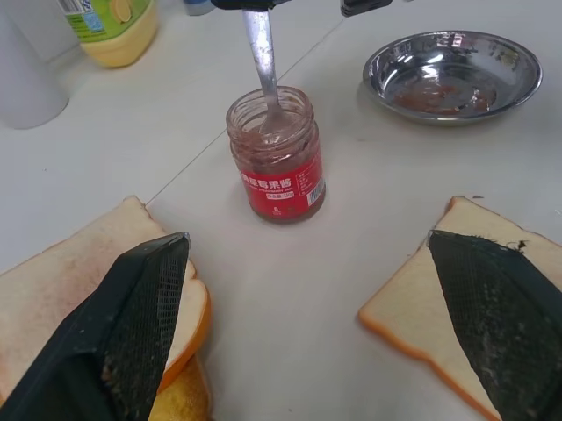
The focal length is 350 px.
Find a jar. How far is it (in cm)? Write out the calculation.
Pixel: (277, 158)
Edges: (236, 164), (319, 146)
Apparent size = sqrt((319 - 236)^2 + (164 - 146)^2) = 85 px
Physical size ≈ 5.3 cm
Depth = focal length * physical size / apparent size = 350 * 5.3 / 85 = 21.8 cm
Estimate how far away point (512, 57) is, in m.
0.296
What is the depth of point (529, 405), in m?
0.062
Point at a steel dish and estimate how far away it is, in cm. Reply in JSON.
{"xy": [519, 92], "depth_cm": 27.4}
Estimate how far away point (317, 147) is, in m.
0.216
